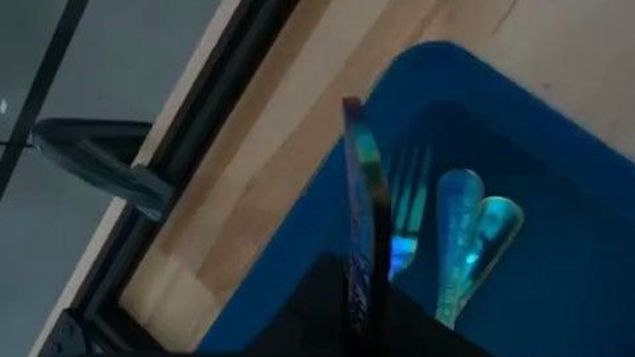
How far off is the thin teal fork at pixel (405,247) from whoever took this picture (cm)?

Looks like 21.6 cm.

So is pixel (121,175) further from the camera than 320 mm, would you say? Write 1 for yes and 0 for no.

0

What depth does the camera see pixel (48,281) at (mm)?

Roughly 1462 mm.

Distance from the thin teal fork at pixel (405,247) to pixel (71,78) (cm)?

approx 144.4 cm

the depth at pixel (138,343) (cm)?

Close to 27.5 cm.

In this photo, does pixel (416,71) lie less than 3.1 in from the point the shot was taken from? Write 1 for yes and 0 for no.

0

